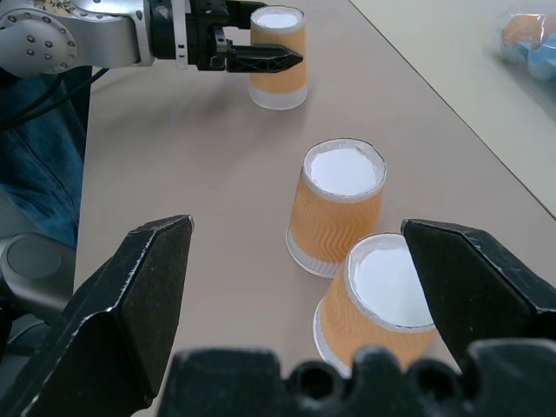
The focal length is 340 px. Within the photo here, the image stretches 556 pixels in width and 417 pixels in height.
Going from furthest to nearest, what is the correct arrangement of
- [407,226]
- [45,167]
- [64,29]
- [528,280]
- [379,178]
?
1. [45,167]
2. [64,29]
3. [379,178]
4. [407,226]
5. [528,280]

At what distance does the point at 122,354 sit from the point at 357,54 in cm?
48.9

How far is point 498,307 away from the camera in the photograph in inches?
2.54

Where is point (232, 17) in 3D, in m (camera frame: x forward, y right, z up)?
(0.357, -0.044, 0.200)

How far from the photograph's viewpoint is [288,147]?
349 millimetres

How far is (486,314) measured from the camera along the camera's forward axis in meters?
0.067

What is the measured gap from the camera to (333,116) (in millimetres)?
380

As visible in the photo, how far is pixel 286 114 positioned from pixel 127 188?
0.607 feet

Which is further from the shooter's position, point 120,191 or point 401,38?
point 401,38

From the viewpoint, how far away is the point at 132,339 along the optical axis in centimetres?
6.1

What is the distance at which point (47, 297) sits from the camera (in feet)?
1.229

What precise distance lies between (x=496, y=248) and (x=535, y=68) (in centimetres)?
43.0

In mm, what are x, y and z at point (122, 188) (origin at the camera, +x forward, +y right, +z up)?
(315, -140, 18)

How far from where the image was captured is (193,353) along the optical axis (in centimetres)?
5.2

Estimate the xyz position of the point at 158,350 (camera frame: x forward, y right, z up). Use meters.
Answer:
(0.071, -0.024, -0.030)

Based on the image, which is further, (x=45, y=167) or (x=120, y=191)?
(x=45, y=167)

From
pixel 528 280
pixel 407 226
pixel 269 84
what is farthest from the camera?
pixel 269 84

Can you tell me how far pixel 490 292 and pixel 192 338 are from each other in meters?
0.203

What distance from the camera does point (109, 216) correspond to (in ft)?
0.971

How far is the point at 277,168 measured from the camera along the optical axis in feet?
1.085

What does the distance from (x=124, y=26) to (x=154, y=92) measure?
11.7 centimetres

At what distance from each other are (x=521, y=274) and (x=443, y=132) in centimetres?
34.0
